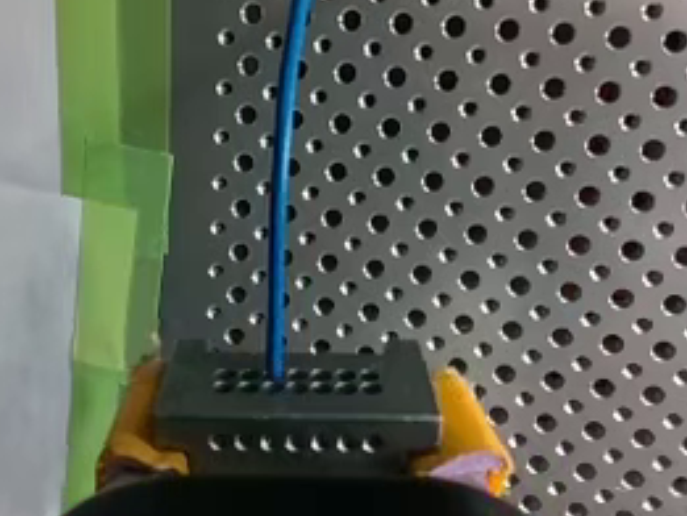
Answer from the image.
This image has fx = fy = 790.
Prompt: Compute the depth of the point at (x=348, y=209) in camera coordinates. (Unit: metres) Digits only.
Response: 0.337

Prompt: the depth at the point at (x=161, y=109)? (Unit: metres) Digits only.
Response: 0.336

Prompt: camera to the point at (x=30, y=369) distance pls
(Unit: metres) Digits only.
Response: 0.382

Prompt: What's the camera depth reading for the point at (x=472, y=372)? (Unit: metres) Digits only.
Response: 0.349

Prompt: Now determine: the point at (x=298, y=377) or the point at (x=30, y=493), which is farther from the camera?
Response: point at (x=30, y=493)

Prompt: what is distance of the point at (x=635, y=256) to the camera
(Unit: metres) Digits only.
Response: 0.330

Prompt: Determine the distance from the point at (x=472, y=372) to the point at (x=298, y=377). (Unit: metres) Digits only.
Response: 0.240

